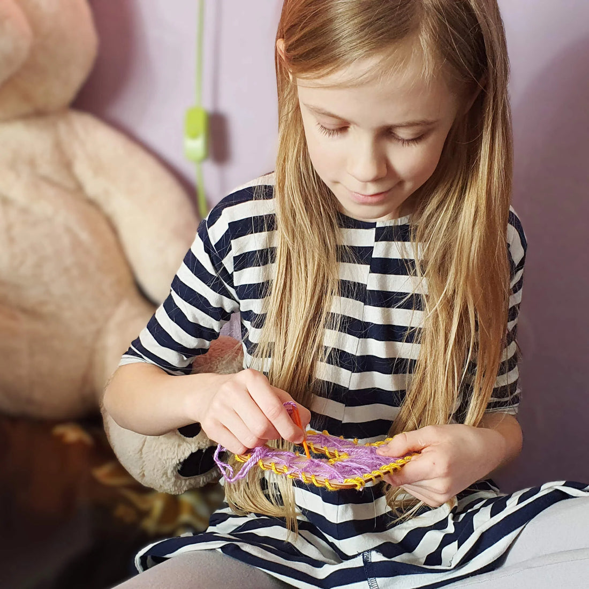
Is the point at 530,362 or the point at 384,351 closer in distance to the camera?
the point at 384,351

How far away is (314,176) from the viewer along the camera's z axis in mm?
662

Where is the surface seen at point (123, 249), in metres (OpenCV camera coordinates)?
(-0.23, -0.06, 0.93)

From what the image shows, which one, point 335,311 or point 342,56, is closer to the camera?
point 342,56

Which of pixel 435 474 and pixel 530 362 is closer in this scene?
pixel 435 474

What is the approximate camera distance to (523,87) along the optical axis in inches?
33.6

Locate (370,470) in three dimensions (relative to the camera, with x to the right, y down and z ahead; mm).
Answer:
(62, 144, 575)

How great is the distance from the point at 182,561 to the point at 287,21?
1.53ft

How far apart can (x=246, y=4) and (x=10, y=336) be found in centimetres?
51

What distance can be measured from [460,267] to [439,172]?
9 cm

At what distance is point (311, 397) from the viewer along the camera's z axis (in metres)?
0.69

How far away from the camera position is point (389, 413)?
700 mm

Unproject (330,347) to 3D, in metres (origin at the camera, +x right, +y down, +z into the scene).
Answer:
(0.03, 0.05, 0.68)

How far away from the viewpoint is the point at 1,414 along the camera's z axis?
34.0 inches

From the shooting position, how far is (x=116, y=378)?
0.71 metres

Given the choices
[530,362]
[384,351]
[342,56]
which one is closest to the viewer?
[342,56]

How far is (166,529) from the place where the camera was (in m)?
0.83

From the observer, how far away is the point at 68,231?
88cm

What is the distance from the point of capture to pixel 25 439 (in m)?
0.85

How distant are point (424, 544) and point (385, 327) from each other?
20 cm

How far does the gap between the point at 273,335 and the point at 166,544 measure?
0.71 ft

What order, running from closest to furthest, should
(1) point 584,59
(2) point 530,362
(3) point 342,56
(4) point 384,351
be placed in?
(3) point 342,56
(4) point 384,351
(1) point 584,59
(2) point 530,362

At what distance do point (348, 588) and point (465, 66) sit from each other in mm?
445
